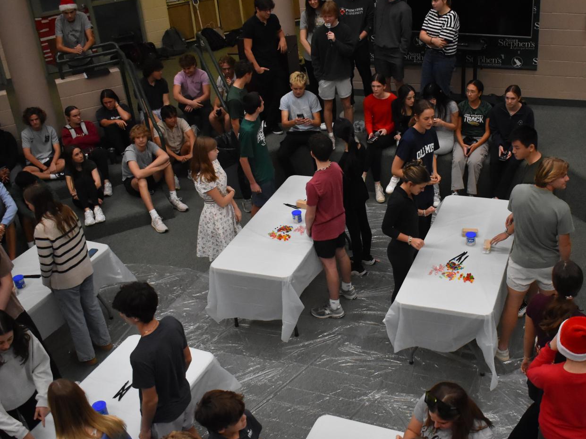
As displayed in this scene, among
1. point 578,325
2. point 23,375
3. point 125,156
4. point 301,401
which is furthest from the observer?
point 125,156

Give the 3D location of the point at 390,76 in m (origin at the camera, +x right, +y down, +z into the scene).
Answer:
(1.14, -1.67, 8.68)

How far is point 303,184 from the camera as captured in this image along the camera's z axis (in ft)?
22.7

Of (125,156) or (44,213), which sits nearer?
(44,213)

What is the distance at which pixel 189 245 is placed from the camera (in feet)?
24.5

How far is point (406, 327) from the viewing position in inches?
205

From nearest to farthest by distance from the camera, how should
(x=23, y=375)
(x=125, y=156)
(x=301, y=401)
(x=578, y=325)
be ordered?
(x=578, y=325) → (x=23, y=375) → (x=301, y=401) → (x=125, y=156)

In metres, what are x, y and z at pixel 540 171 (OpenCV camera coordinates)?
(1.56, -0.30, 4.65)

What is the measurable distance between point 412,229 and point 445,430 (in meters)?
2.23

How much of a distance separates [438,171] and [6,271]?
171 inches

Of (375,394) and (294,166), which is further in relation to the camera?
(294,166)

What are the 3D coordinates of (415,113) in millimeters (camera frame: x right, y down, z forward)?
(1004, -873, 6116)

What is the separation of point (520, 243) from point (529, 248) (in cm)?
7

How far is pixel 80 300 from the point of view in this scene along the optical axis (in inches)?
224

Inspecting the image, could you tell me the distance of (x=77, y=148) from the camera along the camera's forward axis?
779 centimetres

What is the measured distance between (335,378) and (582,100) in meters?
5.26

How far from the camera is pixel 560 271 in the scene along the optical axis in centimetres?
394

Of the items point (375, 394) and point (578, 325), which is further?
point (375, 394)

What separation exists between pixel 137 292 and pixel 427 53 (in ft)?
17.5

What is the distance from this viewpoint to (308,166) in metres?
8.19

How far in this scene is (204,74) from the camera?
8.73 metres

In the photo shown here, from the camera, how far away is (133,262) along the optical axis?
288 inches

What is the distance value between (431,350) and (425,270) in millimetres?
576
